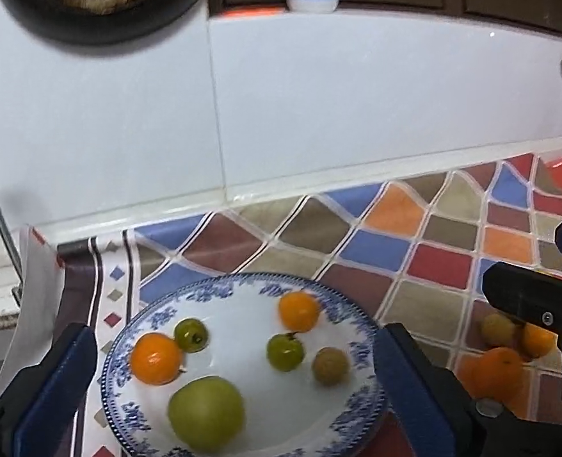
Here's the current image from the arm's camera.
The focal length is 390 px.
Query: depth of the surface at (137, 398)
(Unit: millimetres) Answer in a sentence.
Result: The estimated depth of the surface at (137, 398) from the camera is 254 millimetres.
Query: please estimate depth for the surface at (312, 67)
(Unit: millimetres) Answer in a sentence.
Result: The distance between the lens and the surface at (312, 67) is 410 millimetres.
Query: Less than 130 millimetres between the lens and the surface at (367, 431)? Reply YES or NO.
Result: NO
Query: So how far away from us is the surface at (345, 213) in this picture (millimetres)? Answer in a sentence.
Result: The surface at (345, 213) has a depth from the camera of 466 millimetres.
Query: Which of the surface at (140, 9) and the surface at (373, 209) is at the greater distance from the camera? Answer in a sentence.
Result: Of the two, the surface at (140, 9) and the surface at (373, 209), the farther is the surface at (373, 209).
Query: How far into the scene is the surface at (393, 111), counting from the camera (millimetres)? Answer in a sentence.
Result: The surface at (393, 111) has a depth from the camera of 471 millimetres.
Query: Next, the distance between the surface at (373, 209) and the surface at (345, 213). (Unit: millimetres) Answer in a sentence.
Result: From the surface at (373, 209) to the surface at (345, 213) it is 38 millimetres.
